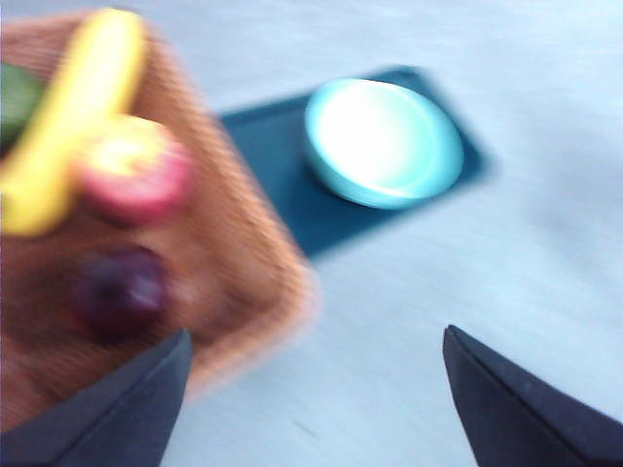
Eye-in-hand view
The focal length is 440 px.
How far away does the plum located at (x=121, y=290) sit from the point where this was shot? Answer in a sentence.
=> Along the camera's viewing axis, the plum located at (x=121, y=290) is 23.8cm out.
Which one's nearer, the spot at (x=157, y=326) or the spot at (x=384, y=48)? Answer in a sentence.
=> Of the spot at (x=157, y=326) and the spot at (x=384, y=48), the one in front from the camera's view is the spot at (x=157, y=326).
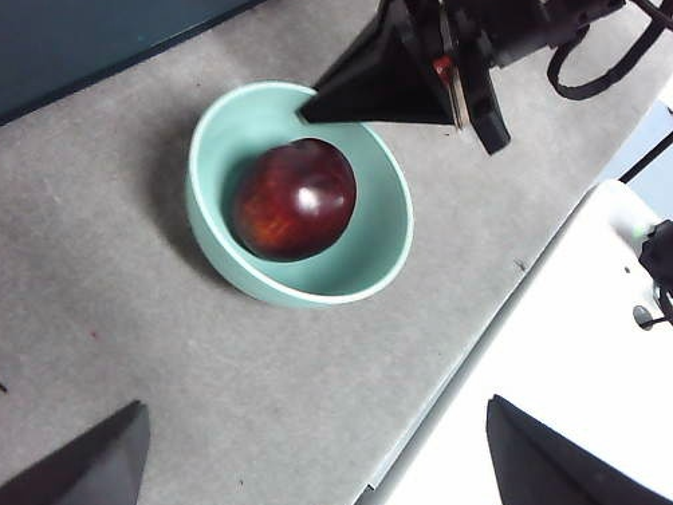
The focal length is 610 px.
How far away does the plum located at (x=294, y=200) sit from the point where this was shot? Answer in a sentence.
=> Along the camera's viewing axis, the plum located at (x=294, y=200) is 29.6cm out.
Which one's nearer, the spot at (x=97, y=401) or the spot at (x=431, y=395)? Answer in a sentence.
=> Of the spot at (x=97, y=401) and the spot at (x=431, y=395), the one in front from the camera's view is the spot at (x=97, y=401).
